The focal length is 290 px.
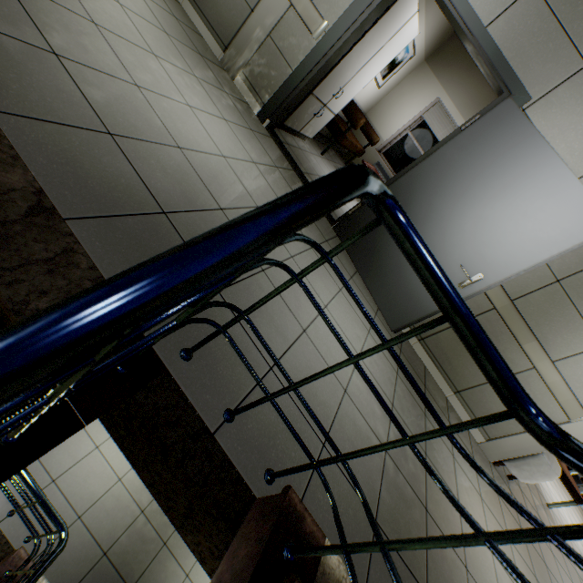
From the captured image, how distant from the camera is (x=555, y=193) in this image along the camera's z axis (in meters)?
2.52

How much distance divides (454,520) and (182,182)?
123 inches

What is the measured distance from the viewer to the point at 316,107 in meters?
4.23

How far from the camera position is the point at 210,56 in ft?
11.5

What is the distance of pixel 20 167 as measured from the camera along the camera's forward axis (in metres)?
1.08

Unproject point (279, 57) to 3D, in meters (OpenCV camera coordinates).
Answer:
(-0.14, -2.74, 3.42)

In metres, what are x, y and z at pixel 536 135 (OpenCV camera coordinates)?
(2.15, -1.38, 2.57)

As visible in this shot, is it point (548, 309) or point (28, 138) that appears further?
point (548, 309)

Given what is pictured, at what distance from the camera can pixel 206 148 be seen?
2.26 metres

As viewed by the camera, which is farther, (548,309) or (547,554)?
(547,554)

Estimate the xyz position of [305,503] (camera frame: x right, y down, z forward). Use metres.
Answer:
(0.06, 0.94, 1.29)

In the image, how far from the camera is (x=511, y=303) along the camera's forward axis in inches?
124

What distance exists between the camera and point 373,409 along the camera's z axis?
2.16 meters

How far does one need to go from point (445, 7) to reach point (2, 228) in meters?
3.90

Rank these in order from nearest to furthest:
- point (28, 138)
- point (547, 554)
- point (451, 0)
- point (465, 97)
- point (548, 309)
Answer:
point (28, 138) < point (451, 0) < point (548, 309) < point (547, 554) < point (465, 97)

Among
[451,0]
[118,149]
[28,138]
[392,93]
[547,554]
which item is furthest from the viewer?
[392,93]

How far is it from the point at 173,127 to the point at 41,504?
3.21 metres

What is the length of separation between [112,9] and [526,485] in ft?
25.2

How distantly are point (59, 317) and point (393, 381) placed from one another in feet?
9.21

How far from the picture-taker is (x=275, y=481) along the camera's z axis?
4.04ft

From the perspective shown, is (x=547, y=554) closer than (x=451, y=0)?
No

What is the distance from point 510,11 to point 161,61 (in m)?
3.07

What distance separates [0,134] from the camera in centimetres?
109
